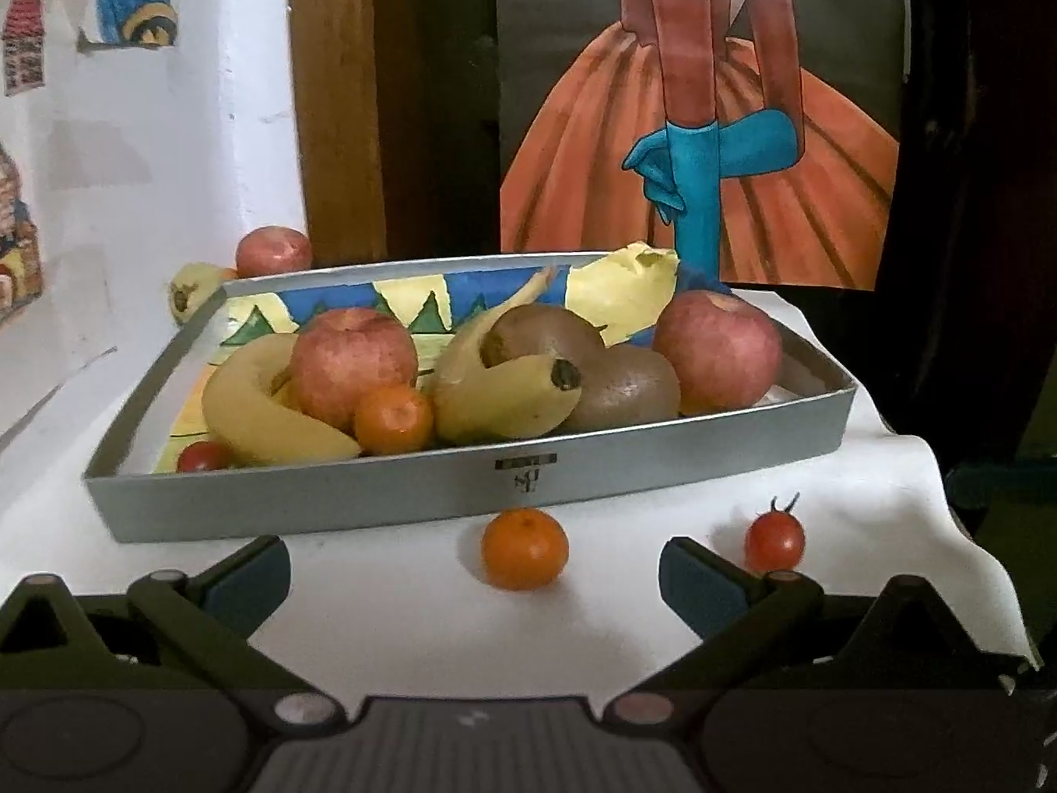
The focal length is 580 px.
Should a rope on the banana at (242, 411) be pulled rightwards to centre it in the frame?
Yes
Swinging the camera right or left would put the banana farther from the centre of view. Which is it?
Right
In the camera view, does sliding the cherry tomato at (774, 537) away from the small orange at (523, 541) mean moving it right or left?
Right
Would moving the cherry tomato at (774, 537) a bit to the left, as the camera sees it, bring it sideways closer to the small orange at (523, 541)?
Yes
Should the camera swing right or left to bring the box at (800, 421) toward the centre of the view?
Right
